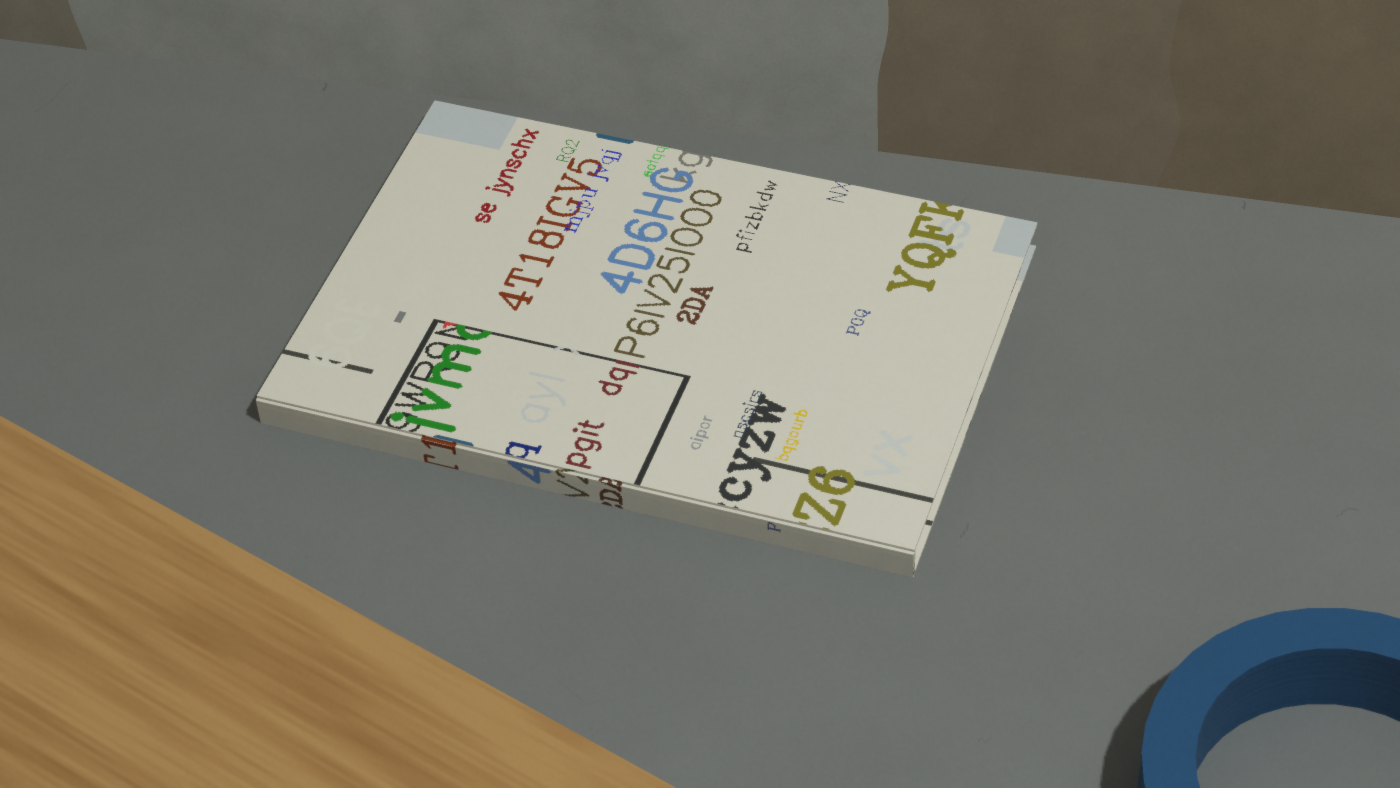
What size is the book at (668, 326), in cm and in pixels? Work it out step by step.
True size ≈ 20.0 cm
Endpoints: (344, 250), (978, 400)
Size in the image = √((978 − 344)² + (400 − 250)²) = 652 px
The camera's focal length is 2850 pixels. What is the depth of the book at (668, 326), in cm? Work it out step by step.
Distance = focal length × true size / size in the image = 2850 × 20.0 / 652 = 87.4 cm
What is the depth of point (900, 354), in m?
0.830
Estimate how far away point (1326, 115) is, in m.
1.125
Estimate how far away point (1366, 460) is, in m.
0.809
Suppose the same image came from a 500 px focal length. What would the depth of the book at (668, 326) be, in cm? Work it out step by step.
Distance = focal length × true size / size in the image = 500 × 20.0 / 652 = 15.3 cm
